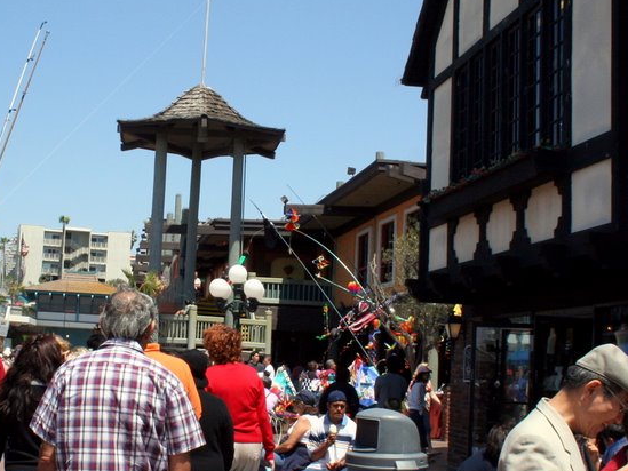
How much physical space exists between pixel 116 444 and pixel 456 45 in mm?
13039

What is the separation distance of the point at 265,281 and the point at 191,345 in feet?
27.0

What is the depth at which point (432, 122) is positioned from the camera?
17019 millimetres

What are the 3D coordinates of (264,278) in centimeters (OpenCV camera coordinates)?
(-165, 144, 3498)

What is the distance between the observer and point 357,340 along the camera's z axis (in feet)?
78.0

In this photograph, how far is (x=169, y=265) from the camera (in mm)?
59608

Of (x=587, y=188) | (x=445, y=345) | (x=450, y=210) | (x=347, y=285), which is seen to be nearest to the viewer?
(x=587, y=188)

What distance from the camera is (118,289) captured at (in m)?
4.49

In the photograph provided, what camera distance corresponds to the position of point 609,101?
11408mm

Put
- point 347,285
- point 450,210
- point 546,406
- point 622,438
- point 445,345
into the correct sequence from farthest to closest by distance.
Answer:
point 347,285, point 445,345, point 450,210, point 622,438, point 546,406

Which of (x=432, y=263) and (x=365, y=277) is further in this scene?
(x=365, y=277)

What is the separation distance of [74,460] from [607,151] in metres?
8.62

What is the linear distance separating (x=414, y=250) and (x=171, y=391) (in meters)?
20.0

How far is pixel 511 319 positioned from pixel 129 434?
12.1 m

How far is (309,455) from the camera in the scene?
438 inches

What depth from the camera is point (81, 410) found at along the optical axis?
3.89 metres

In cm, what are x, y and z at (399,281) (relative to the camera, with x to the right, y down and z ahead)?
(198, 108, 2455)

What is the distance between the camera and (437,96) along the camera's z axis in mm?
16886

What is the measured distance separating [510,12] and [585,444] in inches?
429

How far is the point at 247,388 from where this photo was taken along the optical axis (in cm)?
777

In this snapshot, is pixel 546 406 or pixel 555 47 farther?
pixel 555 47

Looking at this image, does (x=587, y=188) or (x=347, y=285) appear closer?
(x=587, y=188)

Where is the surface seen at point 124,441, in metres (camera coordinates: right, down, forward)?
(-0.72, 0.78, 3.87)
